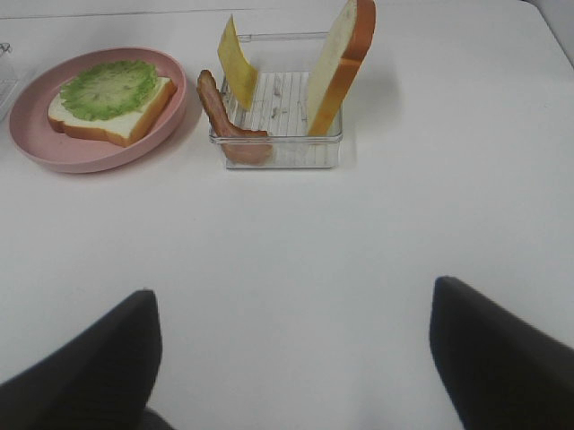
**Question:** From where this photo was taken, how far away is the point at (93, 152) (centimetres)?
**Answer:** Somewhere near 50.6 cm.

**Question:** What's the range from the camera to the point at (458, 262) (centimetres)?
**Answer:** Roughly 39.0 cm from the viewpoint.

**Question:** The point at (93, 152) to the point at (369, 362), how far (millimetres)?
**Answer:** My estimate is 368 mm.

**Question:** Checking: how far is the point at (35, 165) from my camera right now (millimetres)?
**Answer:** Maybe 505 mm.

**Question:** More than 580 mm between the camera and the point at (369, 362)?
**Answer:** No.

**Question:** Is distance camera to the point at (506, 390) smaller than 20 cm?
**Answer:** Yes.

